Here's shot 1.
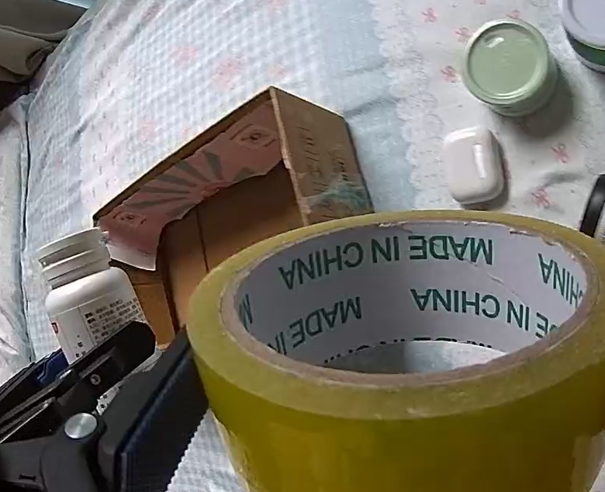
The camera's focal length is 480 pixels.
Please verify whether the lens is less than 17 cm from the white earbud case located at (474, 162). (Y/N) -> N
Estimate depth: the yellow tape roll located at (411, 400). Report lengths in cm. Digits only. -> 6.8
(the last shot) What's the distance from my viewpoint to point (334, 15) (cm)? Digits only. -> 39.3
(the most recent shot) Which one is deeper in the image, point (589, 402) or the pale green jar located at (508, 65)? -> pale green jar located at (508, 65)
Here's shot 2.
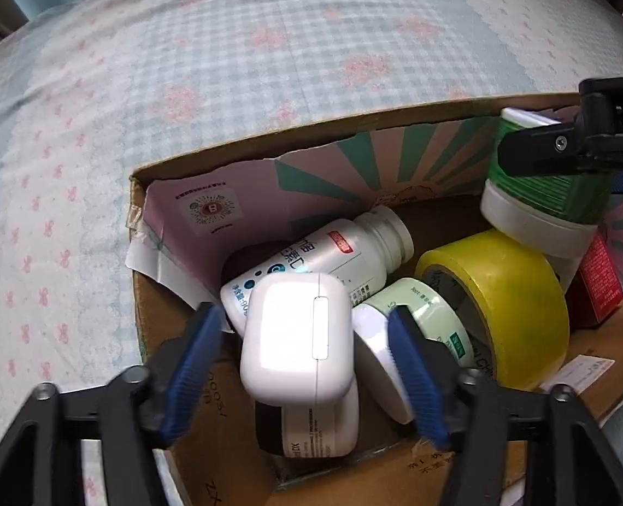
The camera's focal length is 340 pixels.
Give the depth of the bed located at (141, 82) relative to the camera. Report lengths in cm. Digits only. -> 28.0
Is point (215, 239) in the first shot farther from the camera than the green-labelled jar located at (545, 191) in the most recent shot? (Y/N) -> Y
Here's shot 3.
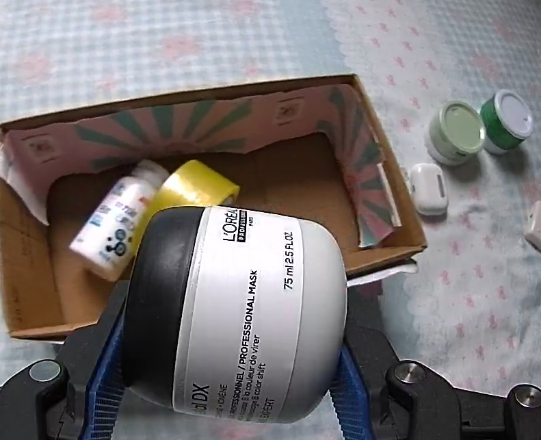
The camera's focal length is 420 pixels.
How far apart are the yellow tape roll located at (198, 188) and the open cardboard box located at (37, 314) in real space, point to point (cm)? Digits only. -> 16.5
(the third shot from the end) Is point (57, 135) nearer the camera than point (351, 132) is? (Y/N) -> N
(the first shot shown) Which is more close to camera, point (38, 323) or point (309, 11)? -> point (309, 11)
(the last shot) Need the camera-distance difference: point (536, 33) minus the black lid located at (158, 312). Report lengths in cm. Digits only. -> 52.9
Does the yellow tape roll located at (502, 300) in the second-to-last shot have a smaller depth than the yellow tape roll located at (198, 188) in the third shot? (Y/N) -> Y
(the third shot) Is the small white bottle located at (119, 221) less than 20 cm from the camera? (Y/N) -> N
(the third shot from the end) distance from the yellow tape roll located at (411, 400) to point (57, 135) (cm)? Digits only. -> 96.5
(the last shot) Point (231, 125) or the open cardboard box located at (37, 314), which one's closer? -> open cardboard box located at (37, 314)
